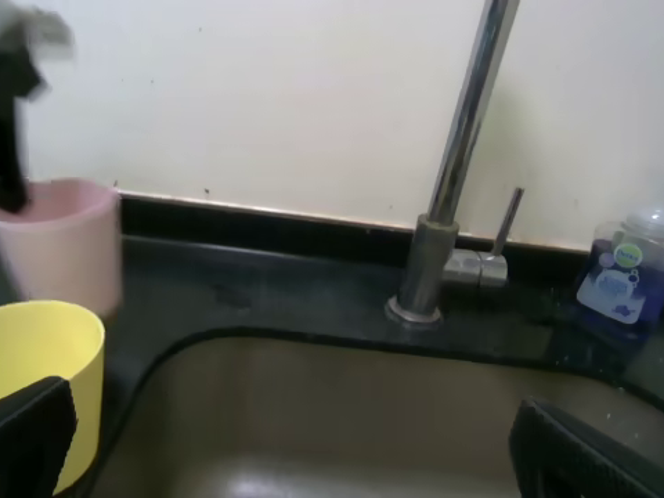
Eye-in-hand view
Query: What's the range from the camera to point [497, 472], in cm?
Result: 46.2 cm.
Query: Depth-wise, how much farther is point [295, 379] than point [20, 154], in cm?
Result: 13.9 cm.
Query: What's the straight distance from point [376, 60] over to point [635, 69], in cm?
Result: 25.2 cm.
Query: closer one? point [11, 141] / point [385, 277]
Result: Point [11, 141].
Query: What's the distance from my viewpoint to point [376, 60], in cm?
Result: 44.9 cm.
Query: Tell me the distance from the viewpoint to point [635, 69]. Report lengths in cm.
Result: 46.7 cm.
